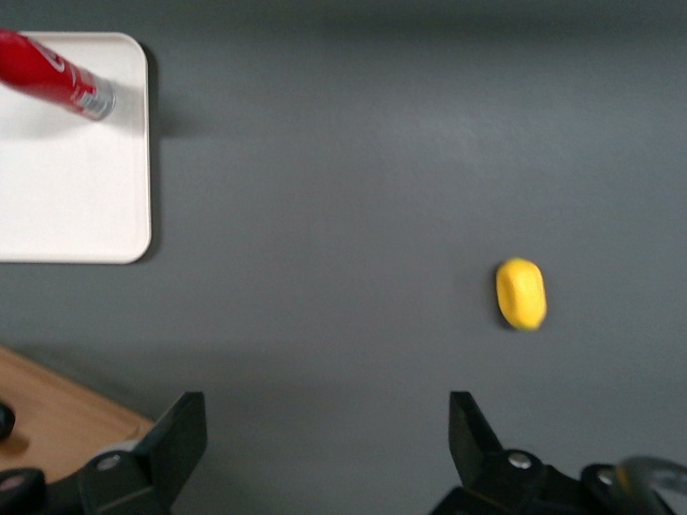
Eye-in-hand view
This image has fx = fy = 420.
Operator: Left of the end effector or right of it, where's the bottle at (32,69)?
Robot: Left.
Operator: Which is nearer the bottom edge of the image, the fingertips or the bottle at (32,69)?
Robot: The fingertips.
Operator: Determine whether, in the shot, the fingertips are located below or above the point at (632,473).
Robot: Above.
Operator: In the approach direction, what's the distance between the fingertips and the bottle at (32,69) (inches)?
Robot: 9.7 inches.
